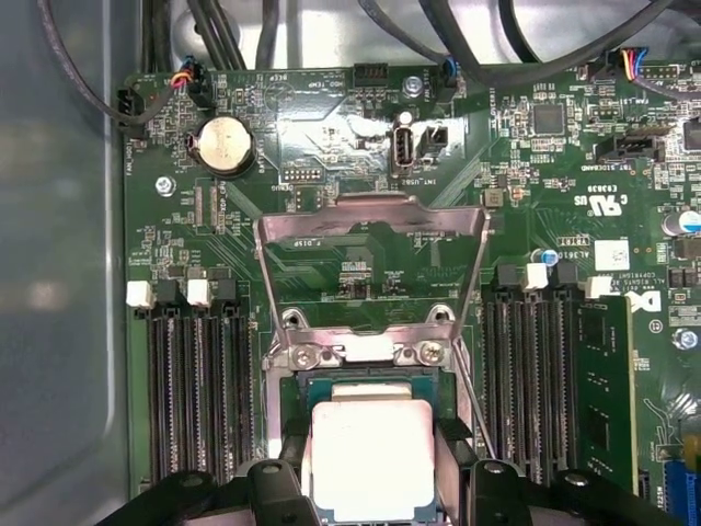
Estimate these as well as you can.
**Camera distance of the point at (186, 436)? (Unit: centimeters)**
Around 16.1 cm.

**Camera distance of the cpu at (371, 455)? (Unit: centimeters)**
Around 14.8 cm.

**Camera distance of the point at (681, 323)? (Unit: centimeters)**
Around 16.4 cm.

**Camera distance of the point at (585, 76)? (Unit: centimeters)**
Around 16.6 cm.

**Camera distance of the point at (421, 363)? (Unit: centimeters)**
Around 15.9 cm.

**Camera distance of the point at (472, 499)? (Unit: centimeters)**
Around 9.4 cm.

